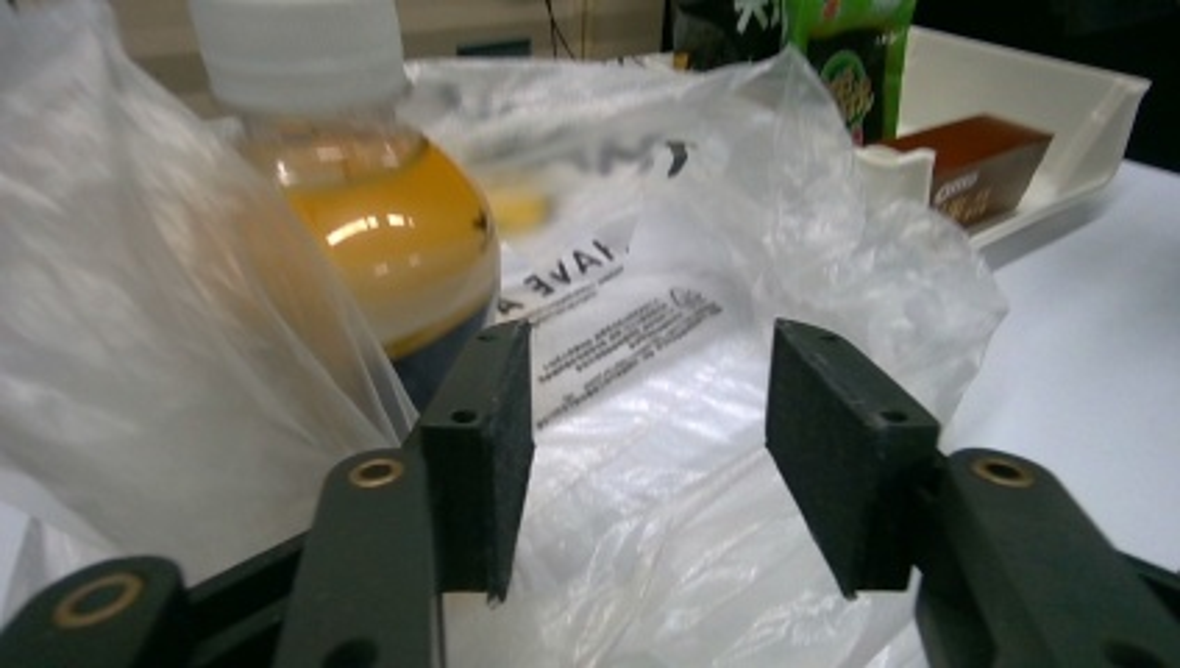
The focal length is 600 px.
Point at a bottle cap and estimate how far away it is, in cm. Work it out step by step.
Position in the image: (301, 57)
Opposite edges: (204, 57), (402, 57)
Apparent size = 402 − 204 = 198 px
Physical size ≈ 3.1 cm
Distance = focal length × physical size / apparent size = 600 × 3.1 / 198 = 9.4 cm
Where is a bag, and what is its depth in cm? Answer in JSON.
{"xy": [674, 521], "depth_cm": 21.0}
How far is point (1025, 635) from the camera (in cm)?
4.7
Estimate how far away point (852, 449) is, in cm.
7.5
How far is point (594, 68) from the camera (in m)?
0.239
